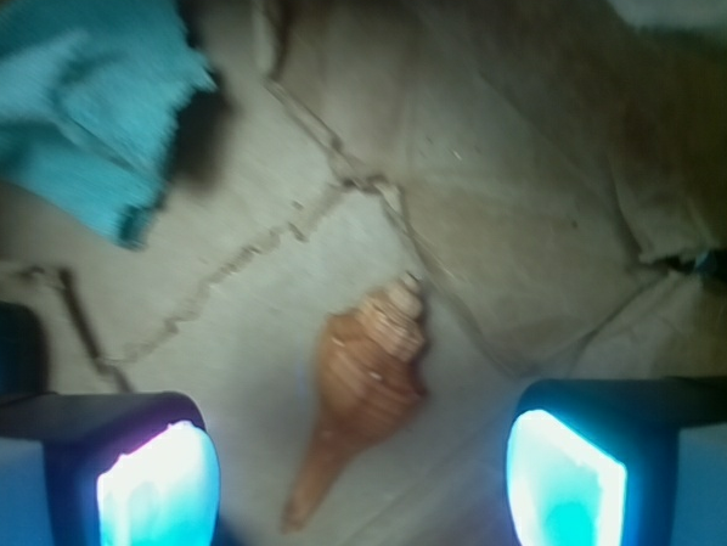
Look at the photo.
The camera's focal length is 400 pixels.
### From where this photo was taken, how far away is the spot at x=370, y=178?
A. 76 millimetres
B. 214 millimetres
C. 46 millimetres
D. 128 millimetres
D. 128 millimetres

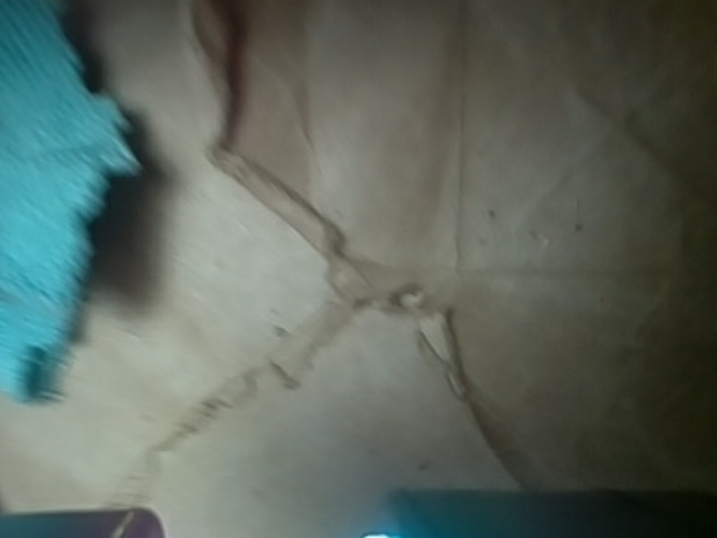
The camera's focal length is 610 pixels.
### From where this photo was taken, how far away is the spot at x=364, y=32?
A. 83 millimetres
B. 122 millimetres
B. 122 millimetres

